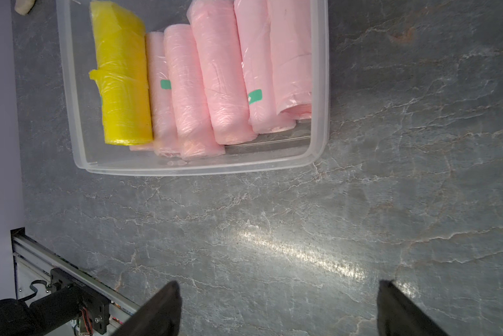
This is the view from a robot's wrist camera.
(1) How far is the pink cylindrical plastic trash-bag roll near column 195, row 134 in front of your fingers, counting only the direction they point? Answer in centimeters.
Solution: 16.8
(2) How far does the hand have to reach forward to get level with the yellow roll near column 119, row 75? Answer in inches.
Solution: 7.2
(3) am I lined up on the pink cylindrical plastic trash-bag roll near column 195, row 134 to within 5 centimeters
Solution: No
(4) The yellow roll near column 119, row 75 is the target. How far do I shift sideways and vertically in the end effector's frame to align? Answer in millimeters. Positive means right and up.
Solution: (-167, 69)
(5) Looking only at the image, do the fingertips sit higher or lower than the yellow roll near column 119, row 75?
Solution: Lower
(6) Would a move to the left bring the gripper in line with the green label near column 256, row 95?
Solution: Yes
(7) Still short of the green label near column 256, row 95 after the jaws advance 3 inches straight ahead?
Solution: Yes
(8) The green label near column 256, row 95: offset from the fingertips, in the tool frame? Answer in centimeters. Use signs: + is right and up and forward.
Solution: (-2.1, 5.4, 15.8)
